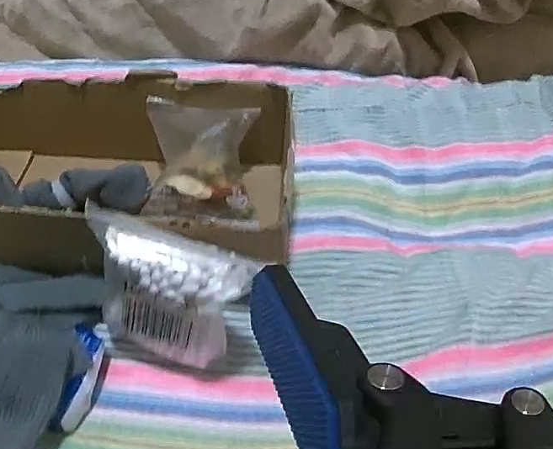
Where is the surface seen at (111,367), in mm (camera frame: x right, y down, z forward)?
(-86, 81, 269)

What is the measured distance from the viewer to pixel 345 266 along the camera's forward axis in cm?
32.2

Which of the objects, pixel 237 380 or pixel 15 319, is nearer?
pixel 15 319

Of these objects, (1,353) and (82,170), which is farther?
(82,170)

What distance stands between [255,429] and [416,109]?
274 mm

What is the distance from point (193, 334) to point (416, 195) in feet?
0.69

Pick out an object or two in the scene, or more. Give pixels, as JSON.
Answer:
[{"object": "small clear bag", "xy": [202, 151]}]

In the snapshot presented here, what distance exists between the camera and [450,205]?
1.234 feet

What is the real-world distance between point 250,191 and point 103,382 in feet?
0.52

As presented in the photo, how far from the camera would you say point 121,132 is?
1.169ft

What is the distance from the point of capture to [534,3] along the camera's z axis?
43.9 cm

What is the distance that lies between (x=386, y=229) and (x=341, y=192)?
0.04 meters

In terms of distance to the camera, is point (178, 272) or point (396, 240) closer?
point (178, 272)

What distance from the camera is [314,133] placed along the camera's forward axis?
0.39 meters

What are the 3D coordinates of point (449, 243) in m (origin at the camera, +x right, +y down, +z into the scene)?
(0.124, 0.017, 0.354)

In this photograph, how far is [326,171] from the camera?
37.0cm

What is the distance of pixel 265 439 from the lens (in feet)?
0.82

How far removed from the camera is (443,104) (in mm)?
408
